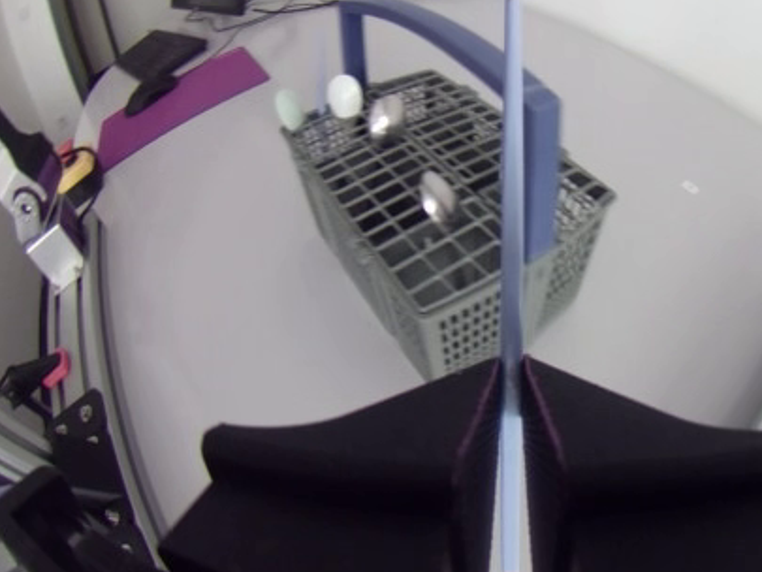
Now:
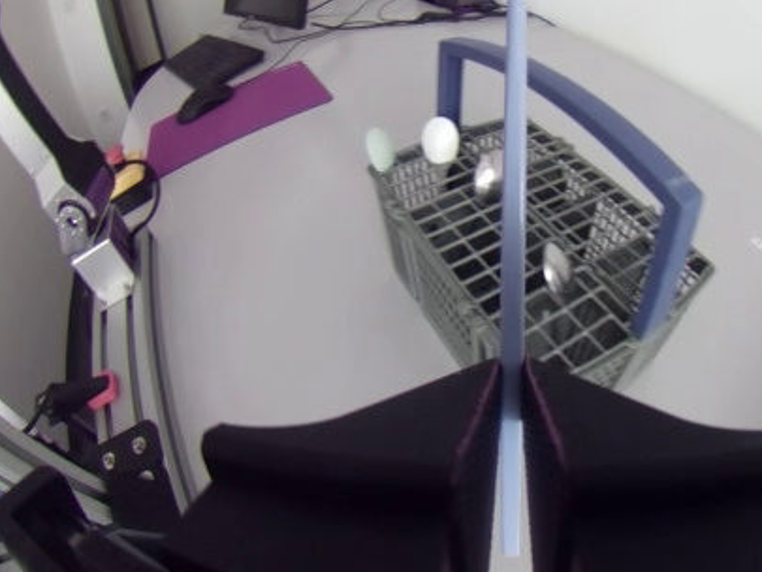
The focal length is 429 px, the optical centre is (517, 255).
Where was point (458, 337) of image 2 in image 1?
[360, 276]
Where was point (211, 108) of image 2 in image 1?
[157, 98]
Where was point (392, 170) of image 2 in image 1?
[302, 128]
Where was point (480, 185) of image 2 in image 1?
[375, 131]
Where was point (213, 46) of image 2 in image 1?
[160, 39]
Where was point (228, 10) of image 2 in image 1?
[175, 4]
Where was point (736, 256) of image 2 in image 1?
[661, 197]
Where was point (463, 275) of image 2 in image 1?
[355, 214]
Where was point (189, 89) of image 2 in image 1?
[136, 82]
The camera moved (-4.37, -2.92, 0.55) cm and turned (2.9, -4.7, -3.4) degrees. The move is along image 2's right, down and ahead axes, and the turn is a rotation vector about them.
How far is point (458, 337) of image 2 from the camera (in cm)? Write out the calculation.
Match in image 1: (360, 276)
Lens distortion: small
Without the rotation = (360, 276) rotated by (-2.9, 4.7, 3.4) degrees = (397, 289)
Disparity in x = 397 - 458 = -61 px
Pixels from centre = 397 - 517 = -120 px
Depth = (focal length × move right - pixels from centre × move ahead) / disparity = (429 × (-4.37) - (-120) × 0.55) / (-61) = (-1874.73 - (-66)) / (-61) = -1808.73 / (-61) = 29.7 cm
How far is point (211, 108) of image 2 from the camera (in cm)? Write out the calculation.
Match in image 1: (157, 98)
Lens distortion: too large to triangulate
Estimated depth ≈ 60.1 cm
